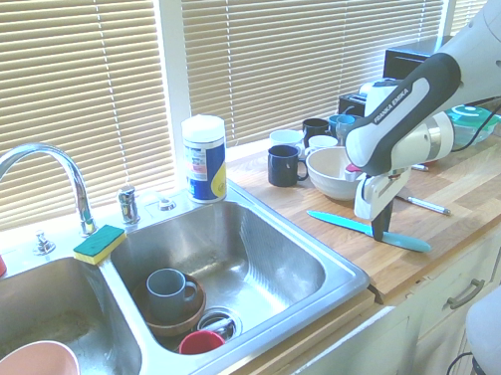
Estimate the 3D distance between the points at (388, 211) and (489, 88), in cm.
42.3
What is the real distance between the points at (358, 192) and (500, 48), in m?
0.37
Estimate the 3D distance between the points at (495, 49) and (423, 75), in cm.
8.3
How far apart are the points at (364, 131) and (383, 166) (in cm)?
6.4
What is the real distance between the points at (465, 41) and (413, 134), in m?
0.18
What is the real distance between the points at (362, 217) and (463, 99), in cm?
32.7
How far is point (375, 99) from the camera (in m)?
0.73
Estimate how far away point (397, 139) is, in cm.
58.9
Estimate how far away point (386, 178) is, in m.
0.78
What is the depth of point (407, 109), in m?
0.55
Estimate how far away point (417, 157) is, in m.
0.65
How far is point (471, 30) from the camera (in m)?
0.48
